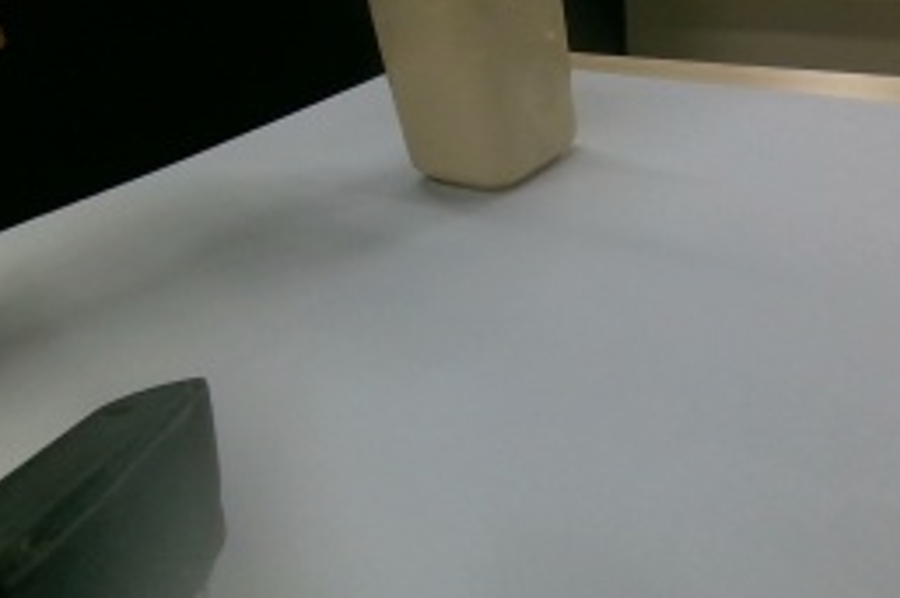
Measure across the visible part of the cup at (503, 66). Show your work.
Actual span ~ 10.0 cm
Opposite edges: (389, 90), (567, 53)
Apparent span = sqrt((567 - 389)**2 + (90 - 53)**2) = 182 px
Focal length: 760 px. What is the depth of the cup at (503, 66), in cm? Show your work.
Depth = focal length * actual span / apparent span = 760 * 10.0 / 182 = 41.8 cm
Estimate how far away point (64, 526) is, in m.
0.063
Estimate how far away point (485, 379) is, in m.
0.289
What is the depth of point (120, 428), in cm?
7.7
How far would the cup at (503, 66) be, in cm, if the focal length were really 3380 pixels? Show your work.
Depth = focal length * actual span / apparent span = 3380 * 10.0 / 182 = 185.7 cm
